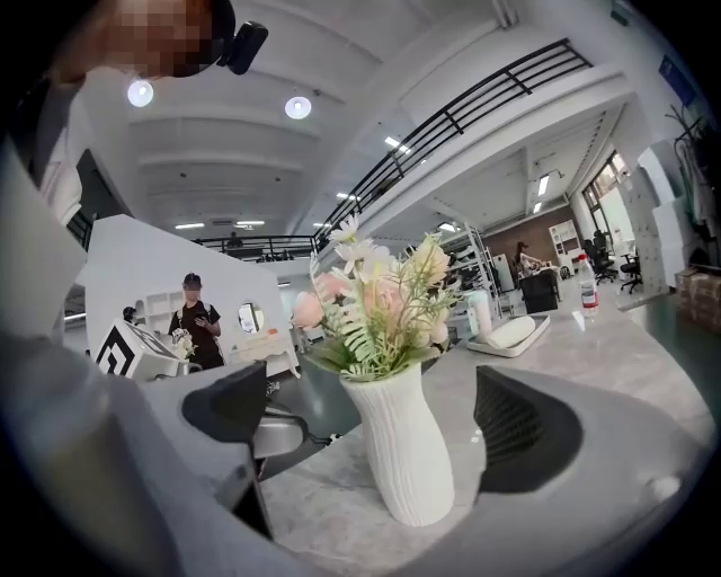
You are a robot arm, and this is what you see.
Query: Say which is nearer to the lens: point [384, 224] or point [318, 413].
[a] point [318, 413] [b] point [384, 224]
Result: a
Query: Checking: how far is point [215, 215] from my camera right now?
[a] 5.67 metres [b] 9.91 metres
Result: a
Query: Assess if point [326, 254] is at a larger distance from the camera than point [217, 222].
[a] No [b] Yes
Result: a
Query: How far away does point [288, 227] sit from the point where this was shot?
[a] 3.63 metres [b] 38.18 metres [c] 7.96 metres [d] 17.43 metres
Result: c
